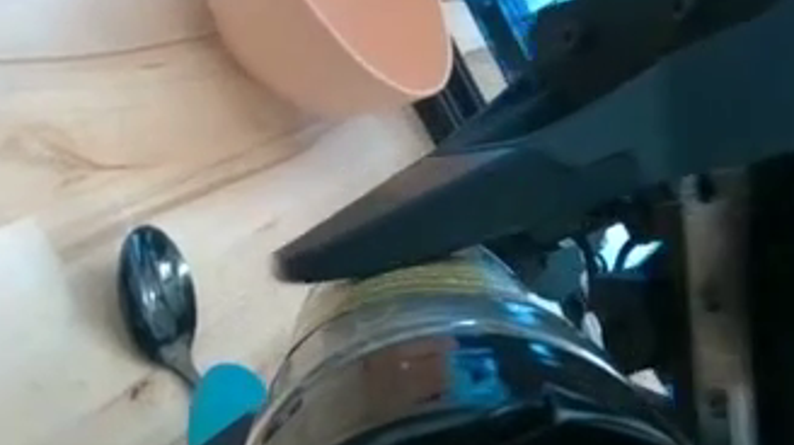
In reality, the metal spoon at (x=156, y=289) is twenty-seven millimetres wide.
Measured along its longest side, the metal spoon at (x=156, y=289) is about fifty-one millimetres.
